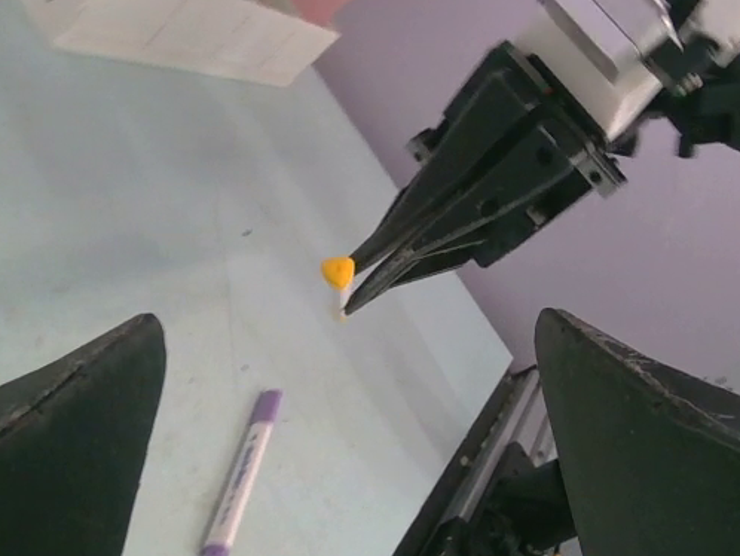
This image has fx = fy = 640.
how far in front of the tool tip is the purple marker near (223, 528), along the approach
Looks like 0.015 metres.
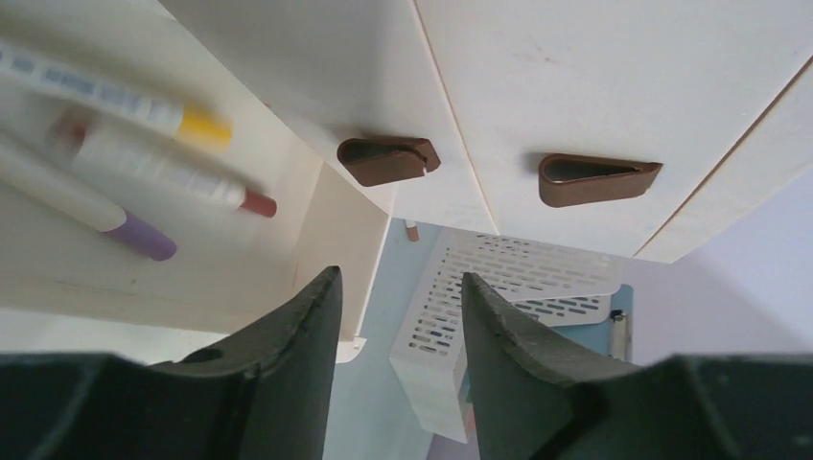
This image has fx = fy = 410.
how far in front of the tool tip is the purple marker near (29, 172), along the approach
Looks like 0.035 metres.
